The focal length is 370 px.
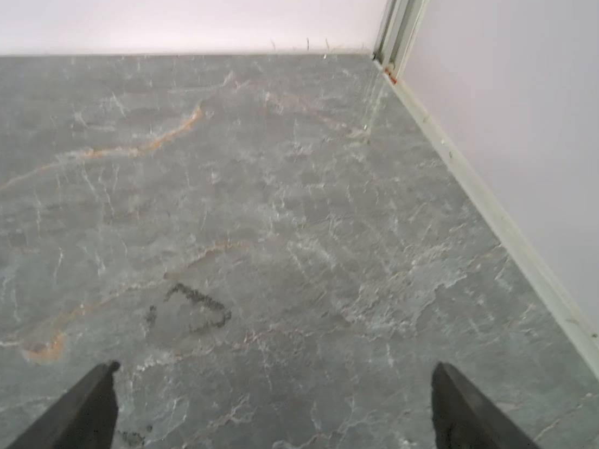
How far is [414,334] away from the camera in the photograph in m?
0.237

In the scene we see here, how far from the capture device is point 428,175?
0.326 meters

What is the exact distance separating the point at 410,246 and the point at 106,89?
30.8cm

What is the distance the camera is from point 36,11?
0.346 m

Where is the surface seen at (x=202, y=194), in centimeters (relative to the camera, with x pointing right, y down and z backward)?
(-7.5, -2.2, -27.5)

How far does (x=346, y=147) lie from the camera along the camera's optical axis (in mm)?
333

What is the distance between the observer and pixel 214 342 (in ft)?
0.700

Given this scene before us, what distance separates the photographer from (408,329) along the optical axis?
0.782ft

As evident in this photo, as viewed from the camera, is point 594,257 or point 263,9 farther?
point 263,9

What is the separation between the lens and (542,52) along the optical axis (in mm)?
310

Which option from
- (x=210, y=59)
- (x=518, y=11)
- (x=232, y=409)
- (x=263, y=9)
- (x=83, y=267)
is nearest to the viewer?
(x=232, y=409)

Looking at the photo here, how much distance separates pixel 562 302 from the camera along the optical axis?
325mm

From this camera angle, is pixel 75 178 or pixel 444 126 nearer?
pixel 75 178

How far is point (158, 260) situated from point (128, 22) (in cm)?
29.7

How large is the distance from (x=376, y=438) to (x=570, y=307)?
8.61 inches

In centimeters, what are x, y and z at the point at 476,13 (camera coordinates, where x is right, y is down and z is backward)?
(17.8, -20.0, -36.2)

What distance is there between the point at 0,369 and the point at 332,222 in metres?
0.213

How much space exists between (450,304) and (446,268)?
0.027m

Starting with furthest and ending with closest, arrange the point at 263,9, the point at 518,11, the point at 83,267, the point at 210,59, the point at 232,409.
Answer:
1. the point at 263,9
2. the point at 210,59
3. the point at 518,11
4. the point at 83,267
5. the point at 232,409

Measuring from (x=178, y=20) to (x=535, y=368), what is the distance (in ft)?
1.444

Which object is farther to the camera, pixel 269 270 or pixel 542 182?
pixel 542 182

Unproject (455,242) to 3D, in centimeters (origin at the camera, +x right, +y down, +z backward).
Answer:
(11.4, 1.1, -28.6)

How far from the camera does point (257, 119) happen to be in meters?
0.339
